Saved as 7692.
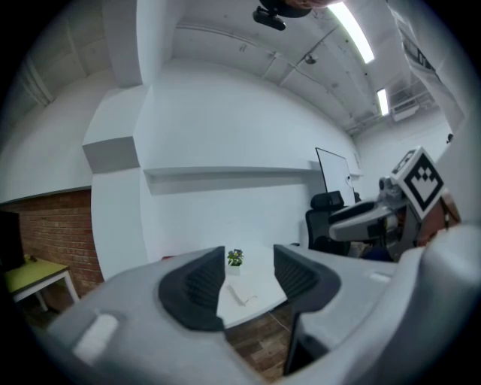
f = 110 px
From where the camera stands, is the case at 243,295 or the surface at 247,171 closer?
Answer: The case at 243,295
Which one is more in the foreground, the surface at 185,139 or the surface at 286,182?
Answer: The surface at 185,139
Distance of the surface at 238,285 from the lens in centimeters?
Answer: Around 45.8 centimetres
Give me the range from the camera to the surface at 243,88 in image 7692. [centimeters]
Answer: Around 104.9 centimetres
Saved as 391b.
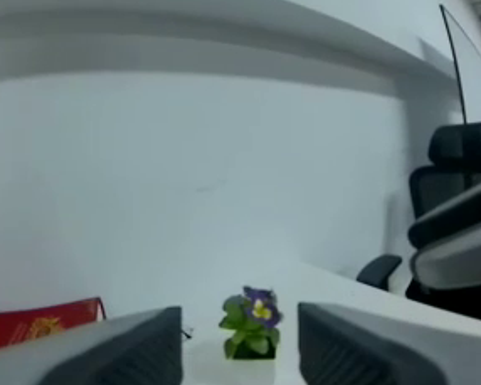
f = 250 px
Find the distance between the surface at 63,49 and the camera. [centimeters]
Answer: Around 39.4 centimetres
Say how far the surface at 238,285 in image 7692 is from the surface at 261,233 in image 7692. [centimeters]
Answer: Around 55.4 centimetres
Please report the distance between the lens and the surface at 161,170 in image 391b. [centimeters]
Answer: Around 52.1 centimetres
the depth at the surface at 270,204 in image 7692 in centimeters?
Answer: Around 106.8 centimetres
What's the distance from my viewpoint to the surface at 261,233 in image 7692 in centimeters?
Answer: Around 97.7 centimetres
